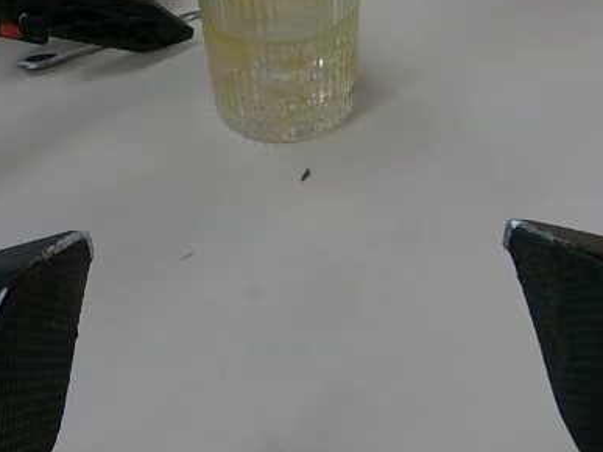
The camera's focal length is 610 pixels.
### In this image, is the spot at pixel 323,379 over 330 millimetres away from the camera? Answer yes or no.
no

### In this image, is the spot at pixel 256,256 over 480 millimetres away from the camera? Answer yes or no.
no

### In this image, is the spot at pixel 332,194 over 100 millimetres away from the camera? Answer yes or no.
yes

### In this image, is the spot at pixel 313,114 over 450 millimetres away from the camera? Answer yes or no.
no

